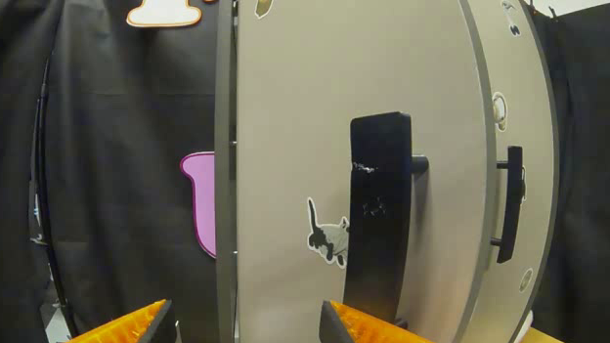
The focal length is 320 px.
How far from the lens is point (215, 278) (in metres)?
0.666

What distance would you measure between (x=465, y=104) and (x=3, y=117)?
2.335ft

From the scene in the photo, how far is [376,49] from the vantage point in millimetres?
170

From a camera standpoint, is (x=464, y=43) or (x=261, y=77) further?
(x=261, y=77)

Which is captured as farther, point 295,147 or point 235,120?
point 235,120

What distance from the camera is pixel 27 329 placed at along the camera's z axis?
0.398 m

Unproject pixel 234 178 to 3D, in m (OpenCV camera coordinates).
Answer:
(-0.072, 0.008, 0.312)

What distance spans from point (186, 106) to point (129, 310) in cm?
57.8

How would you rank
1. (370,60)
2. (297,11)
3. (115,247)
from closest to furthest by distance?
1. (370,60)
2. (297,11)
3. (115,247)

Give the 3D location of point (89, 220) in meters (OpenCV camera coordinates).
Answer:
(-0.466, 0.126, 0.558)

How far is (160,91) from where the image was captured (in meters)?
0.598

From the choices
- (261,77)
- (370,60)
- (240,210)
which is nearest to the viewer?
(370,60)

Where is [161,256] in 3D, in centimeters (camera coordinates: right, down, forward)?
(-31.7, 22.2, 62.8)

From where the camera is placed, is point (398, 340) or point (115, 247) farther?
point (115, 247)

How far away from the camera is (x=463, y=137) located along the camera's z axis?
0.129 meters

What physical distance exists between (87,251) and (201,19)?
0.653 meters

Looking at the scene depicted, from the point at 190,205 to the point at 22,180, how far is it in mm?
382

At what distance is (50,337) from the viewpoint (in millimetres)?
505

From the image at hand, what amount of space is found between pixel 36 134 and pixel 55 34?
275 mm

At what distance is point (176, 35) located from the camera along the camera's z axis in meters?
0.585

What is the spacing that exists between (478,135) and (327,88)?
0.114 m

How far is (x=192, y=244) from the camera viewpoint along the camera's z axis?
645mm

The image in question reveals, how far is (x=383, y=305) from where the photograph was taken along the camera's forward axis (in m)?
0.130
